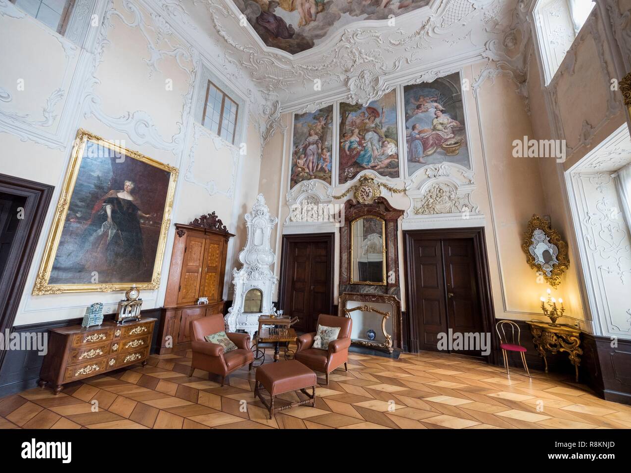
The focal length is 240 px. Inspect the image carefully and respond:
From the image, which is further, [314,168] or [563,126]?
[314,168]

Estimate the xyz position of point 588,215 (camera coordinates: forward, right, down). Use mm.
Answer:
(3667, 4199, -317)

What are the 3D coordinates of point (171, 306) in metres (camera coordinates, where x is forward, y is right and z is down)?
(4.96, -2.93, 1.44)

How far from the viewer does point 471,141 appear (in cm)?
560

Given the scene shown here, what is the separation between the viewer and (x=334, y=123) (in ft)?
23.7

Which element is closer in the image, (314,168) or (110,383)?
(110,383)

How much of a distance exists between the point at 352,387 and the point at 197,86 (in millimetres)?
7246

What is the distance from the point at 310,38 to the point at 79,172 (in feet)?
20.0

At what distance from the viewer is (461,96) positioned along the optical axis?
19.4 feet

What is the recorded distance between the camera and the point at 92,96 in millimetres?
3979

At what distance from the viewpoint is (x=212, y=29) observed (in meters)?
5.98

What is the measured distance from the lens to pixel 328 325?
429cm

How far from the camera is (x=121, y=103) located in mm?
4394

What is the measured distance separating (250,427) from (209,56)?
8.03 m

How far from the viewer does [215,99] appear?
6.55 meters

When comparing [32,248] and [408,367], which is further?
[408,367]

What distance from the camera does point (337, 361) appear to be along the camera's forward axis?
12.4 ft

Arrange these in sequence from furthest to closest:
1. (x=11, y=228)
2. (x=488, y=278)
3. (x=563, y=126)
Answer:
1. (x=488, y=278)
2. (x=563, y=126)
3. (x=11, y=228)

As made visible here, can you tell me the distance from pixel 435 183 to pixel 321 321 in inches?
163

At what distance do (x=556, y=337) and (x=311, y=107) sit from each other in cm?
801

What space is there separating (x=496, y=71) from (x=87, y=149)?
8434 millimetres

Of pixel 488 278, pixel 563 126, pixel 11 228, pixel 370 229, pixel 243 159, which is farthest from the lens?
pixel 243 159

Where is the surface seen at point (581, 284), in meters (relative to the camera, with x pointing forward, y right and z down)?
(3.63, 4.05, 0.74)
